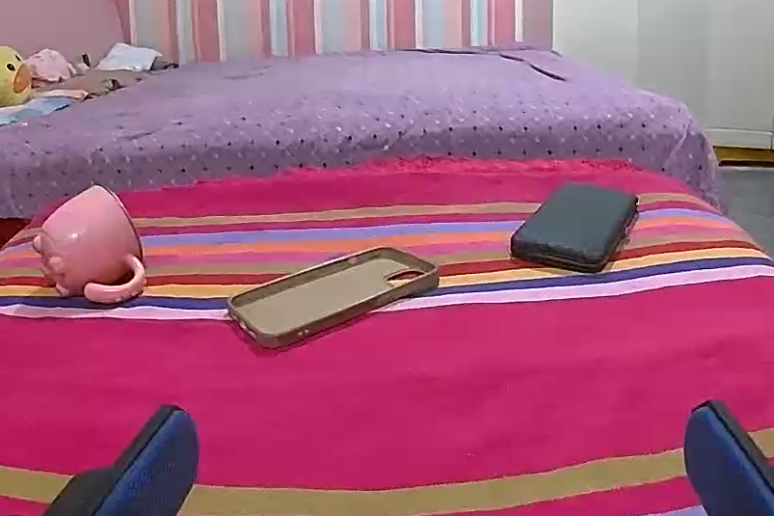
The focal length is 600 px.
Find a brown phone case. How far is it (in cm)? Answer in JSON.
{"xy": [334, 296], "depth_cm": 41.8}
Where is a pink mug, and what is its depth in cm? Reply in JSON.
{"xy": [92, 243], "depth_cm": 39.8}
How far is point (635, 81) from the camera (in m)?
2.507
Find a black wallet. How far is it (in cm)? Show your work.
Location: (575, 226)
Edge pixels: (528, 218), (628, 235)
Size in pixels = √((628 - 528)² + (235 - 218)²) = 101 px
True size ≈ 8.6 cm
Distance from the camera = focal length × true size / size in pixels = 600 × 8.6 / 101 = 51.1 cm
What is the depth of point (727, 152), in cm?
264.9
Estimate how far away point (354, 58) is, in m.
2.449
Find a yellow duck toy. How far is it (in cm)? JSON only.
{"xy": [0, 76], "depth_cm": 153.9}
